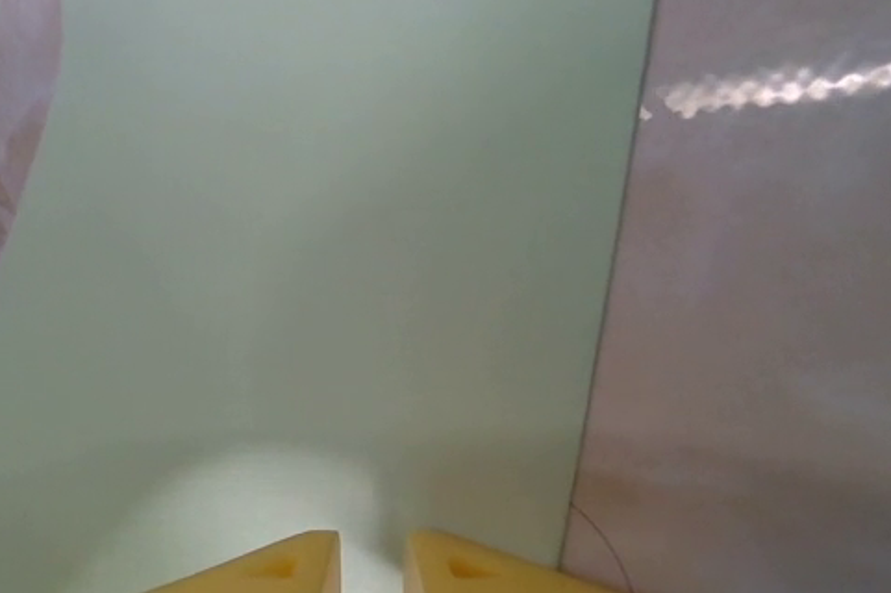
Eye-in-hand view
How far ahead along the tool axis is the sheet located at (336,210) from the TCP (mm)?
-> 13 millimeters
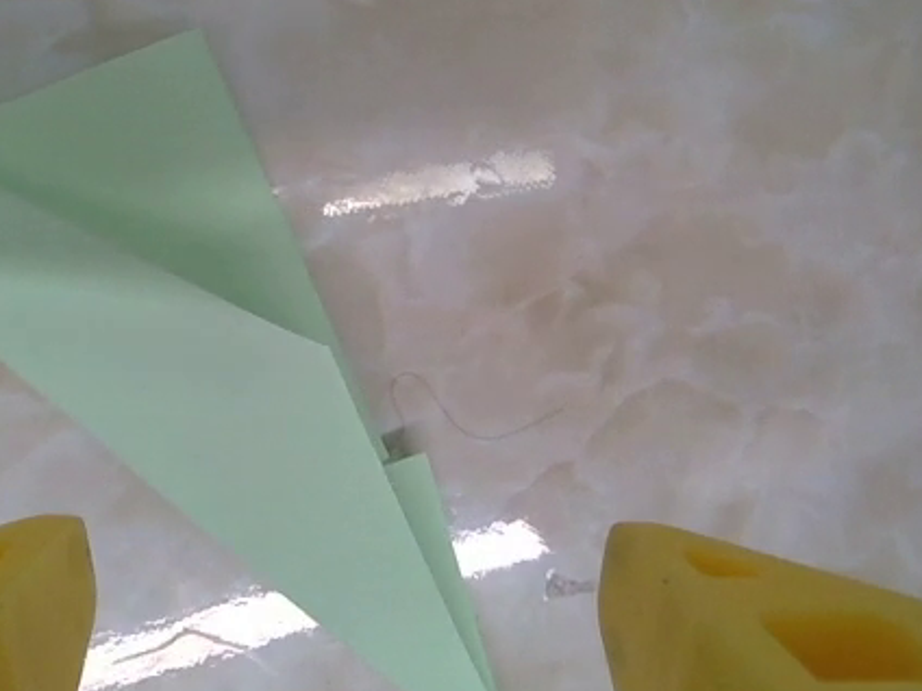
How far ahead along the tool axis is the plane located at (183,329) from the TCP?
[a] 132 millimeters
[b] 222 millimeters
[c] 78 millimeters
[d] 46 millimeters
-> c
